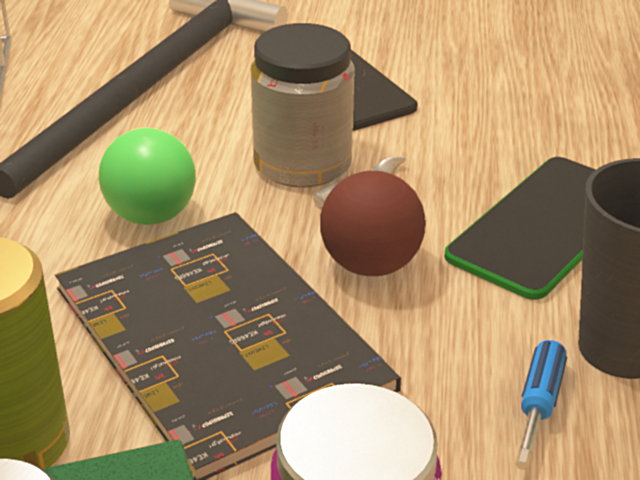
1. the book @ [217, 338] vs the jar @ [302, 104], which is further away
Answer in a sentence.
The jar is deeper.
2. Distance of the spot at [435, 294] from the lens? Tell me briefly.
74.8 centimeters from the camera.
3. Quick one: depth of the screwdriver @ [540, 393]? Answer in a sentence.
I'd estimate 64.8 centimeters.
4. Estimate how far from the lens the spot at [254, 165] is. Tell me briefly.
Close to 87.0 centimeters.
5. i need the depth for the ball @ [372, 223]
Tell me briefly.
Roughly 71.7 centimeters.
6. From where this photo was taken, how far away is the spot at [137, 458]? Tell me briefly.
Approximately 57.9 centimeters.
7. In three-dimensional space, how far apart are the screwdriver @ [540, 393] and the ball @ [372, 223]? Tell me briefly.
Close to 14.9 centimeters.
